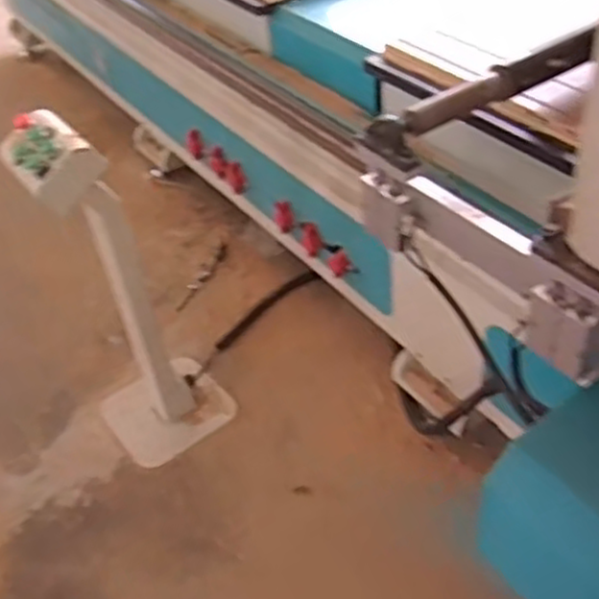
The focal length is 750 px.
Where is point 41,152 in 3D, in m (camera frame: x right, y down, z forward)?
(-0.456, -0.261, 1.342)

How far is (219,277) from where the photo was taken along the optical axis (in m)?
2.358

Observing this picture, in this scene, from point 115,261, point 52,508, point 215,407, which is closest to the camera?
point 115,261

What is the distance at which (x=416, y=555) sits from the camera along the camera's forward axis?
5.212ft

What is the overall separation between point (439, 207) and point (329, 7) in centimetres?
79.1

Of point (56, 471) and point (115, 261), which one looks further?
point (56, 471)

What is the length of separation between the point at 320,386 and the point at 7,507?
813mm

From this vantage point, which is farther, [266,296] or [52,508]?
[266,296]

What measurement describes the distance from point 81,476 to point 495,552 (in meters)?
1.167

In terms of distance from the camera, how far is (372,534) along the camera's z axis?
165.2 cm

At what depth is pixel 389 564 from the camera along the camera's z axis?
1592mm

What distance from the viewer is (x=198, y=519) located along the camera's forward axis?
175.8 centimetres

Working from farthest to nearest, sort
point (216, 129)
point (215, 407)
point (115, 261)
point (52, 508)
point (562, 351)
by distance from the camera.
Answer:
point (216, 129) → point (215, 407) → point (52, 508) → point (115, 261) → point (562, 351)

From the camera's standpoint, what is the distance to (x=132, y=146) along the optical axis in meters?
2.811

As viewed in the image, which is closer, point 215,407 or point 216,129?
point 215,407

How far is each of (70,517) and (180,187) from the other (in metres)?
1.296

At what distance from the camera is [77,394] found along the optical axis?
2.054 metres

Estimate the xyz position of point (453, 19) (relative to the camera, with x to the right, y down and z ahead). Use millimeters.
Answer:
(304, -552, 1463)

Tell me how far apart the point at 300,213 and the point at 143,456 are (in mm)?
730

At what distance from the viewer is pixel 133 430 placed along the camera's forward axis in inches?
74.68

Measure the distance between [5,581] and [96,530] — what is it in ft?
0.683

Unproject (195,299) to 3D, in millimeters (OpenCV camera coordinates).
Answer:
(-311, -2, 2261)

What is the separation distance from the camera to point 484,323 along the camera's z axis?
1518mm
